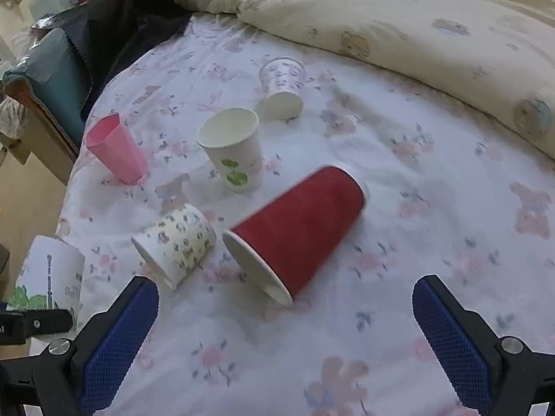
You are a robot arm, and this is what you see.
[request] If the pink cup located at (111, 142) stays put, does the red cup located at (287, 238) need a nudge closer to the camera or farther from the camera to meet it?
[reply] Farther.
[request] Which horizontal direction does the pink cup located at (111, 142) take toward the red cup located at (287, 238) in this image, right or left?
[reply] Right.
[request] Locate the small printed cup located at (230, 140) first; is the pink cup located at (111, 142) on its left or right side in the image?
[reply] Left.
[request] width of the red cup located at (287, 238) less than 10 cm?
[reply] Yes.
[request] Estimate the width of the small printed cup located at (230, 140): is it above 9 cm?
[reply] No.
